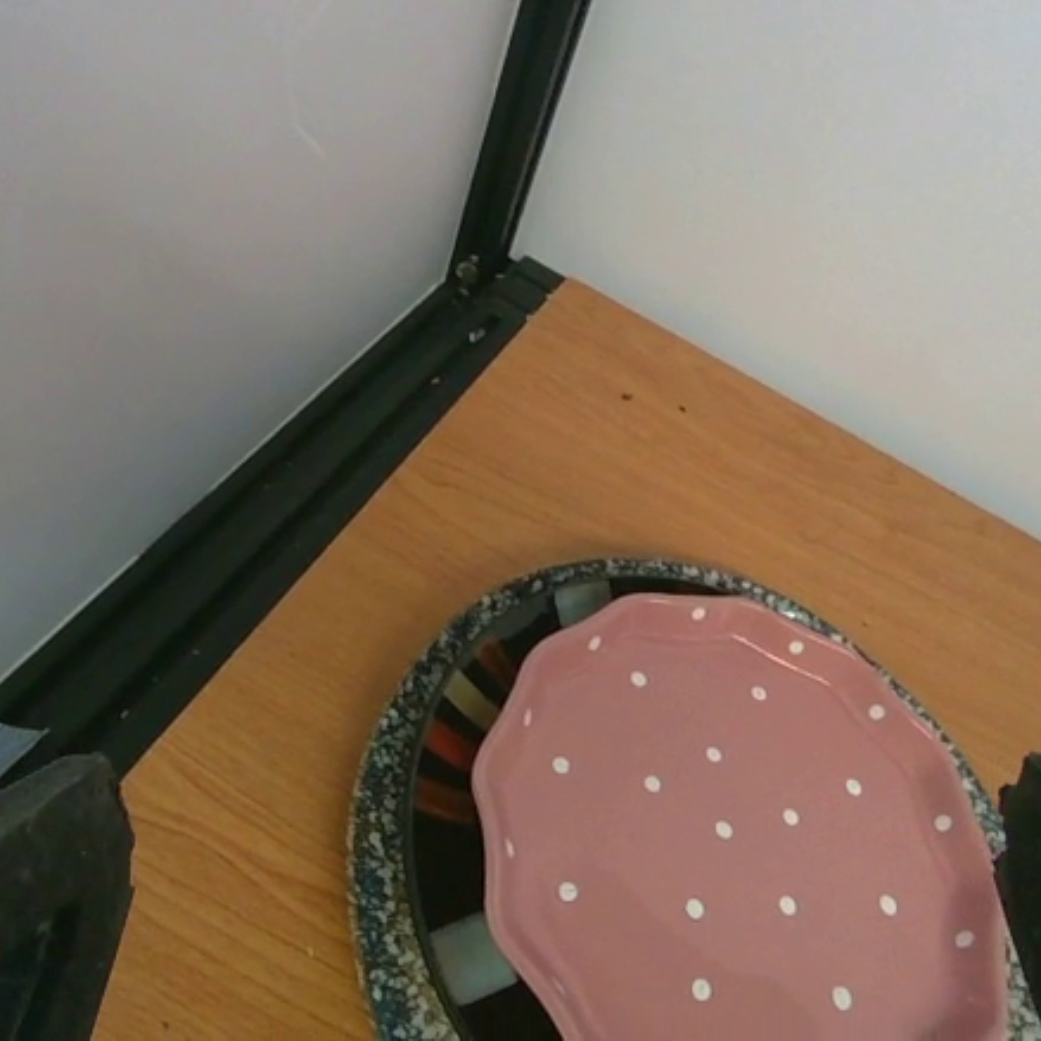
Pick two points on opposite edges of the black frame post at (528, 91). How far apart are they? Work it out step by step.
Actual size ~ 3.5 cm
Opposite edges: (500, 82), (558, 101)
Apparent size = sqrt((558 - 500)**2 + (101 - 82)**2) = 61 px
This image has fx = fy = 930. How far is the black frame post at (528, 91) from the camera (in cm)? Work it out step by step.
Depth = focal length * actual size / apparent size = 930 * 3.5 / 61 = 53.4 cm
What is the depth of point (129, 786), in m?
0.319
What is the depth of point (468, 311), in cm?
58.1
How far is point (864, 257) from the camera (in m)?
0.517
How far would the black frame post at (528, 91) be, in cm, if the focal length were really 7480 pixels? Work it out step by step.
Depth = focal length * actual size / apparent size = 7480 * 3.5 / 61 = 429.2 cm
